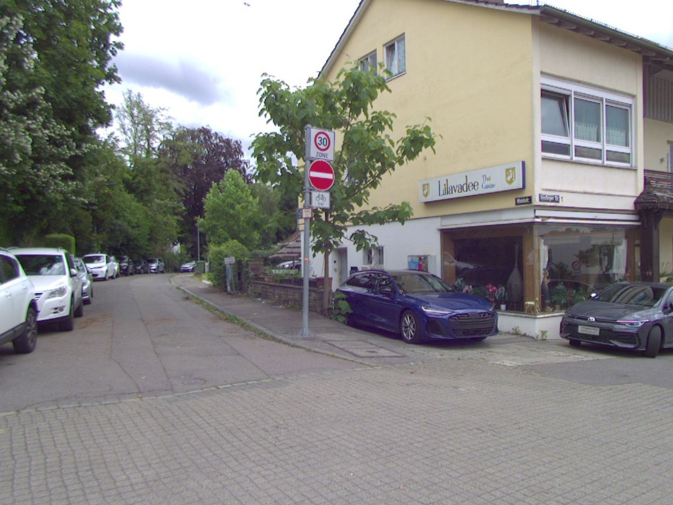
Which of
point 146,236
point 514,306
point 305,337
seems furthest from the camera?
point 146,236

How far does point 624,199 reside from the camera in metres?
13.9

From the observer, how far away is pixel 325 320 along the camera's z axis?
12.2 metres

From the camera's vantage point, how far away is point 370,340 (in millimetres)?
10148

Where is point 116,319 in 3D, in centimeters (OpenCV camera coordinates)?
(-510, 150, 1227)

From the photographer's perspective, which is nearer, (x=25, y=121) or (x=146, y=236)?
(x=25, y=121)

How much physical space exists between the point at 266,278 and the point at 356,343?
877cm

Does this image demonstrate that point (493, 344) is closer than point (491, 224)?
Yes

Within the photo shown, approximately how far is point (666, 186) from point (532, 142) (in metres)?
5.29

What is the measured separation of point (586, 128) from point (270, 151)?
7885 mm

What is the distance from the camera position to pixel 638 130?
14387mm

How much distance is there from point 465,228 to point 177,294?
39.2ft

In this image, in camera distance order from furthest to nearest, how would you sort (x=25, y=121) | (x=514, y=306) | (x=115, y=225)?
(x=115, y=225) → (x=514, y=306) → (x=25, y=121)

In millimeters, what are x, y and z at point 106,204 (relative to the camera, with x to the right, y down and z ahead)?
(-15448, -3077, 35468)

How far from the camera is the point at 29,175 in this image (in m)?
12.9

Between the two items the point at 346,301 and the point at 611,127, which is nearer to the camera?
the point at 346,301

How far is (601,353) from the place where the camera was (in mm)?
10317

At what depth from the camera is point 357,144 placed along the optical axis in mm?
12724

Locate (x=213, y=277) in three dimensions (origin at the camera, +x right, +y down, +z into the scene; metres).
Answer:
(-5.54, 1.07, 23.82)

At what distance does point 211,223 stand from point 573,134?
35.0 metres

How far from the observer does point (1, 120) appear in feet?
43.9

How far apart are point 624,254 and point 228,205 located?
111ft

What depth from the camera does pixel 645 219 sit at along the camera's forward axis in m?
14.4
